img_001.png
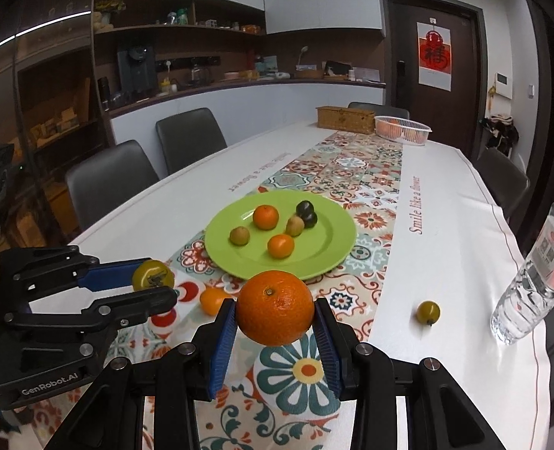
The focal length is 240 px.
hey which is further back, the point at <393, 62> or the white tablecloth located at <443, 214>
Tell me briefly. The point at <393, 62>, by depth.
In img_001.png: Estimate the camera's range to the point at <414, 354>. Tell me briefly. The depth is 18.1 centimeters.
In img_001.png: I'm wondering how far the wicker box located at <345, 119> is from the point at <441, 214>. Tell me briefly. I get 70.4 centimeters.
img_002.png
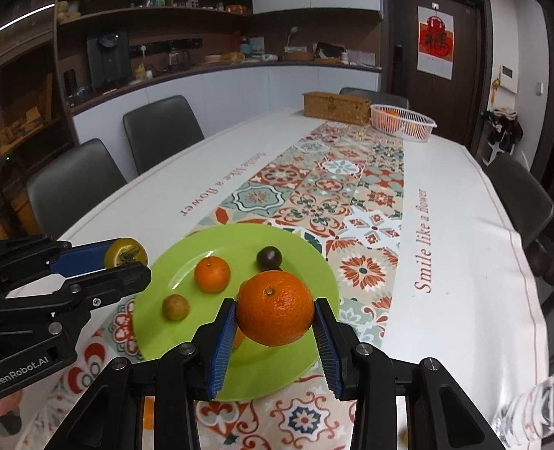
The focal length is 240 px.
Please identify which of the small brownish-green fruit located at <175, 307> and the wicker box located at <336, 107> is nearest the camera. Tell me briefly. It's the small brownish-green fruit.
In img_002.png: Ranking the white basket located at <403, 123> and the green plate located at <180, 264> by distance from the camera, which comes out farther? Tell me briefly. the white basket
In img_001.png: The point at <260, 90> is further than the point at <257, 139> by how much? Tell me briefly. My estimate is 73.1 centimeters.
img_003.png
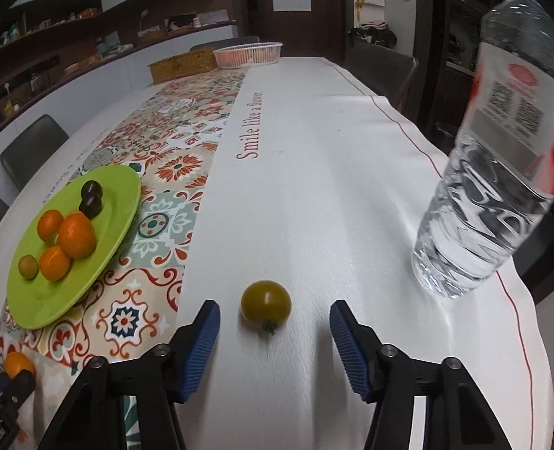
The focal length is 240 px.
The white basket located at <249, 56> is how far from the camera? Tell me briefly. I'd estimate 65.5 centimeters.
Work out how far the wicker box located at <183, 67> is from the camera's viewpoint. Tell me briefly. Depth: 69.4 centimeters.
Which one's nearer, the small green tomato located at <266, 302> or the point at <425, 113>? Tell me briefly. The closer one is the small green tomato located at <266, 302>.
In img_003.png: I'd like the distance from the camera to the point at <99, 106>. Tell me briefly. Approximately 106.7 centimeters.
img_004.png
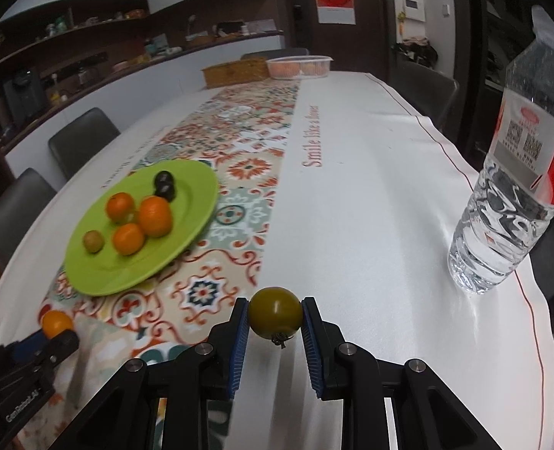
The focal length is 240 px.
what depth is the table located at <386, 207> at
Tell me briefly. Roughly 22.3 centimeters from the viewpoint.
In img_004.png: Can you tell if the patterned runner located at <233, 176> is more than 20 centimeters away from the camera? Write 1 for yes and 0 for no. 1
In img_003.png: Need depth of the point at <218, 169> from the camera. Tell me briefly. That's 23.9 centimeters.
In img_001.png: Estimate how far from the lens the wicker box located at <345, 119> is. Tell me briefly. It's roughly 93.5 centimeters from the lens.
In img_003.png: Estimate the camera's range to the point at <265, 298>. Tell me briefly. It's about 11.7 centimeters away.
